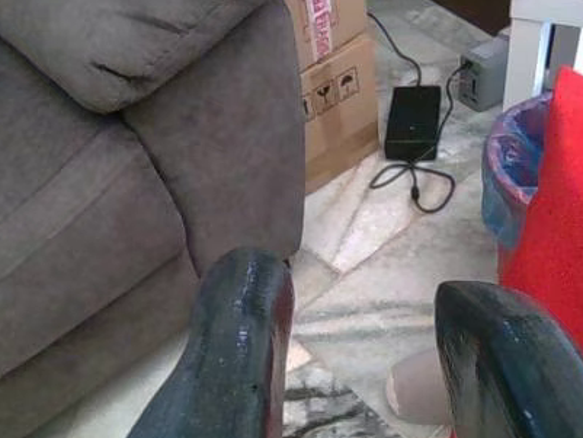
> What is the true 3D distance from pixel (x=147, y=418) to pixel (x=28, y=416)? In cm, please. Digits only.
76.7
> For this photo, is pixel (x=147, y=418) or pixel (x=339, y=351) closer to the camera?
pixel (x=147, y=418)
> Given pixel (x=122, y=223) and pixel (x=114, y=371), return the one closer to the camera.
pixel (x=122, y=223)
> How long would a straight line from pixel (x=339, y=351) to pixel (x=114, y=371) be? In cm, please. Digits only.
31.3
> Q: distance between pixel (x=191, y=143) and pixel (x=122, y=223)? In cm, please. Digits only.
11.8
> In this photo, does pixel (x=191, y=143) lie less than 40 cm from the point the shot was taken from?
nope
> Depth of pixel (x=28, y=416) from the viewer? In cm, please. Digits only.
73.0
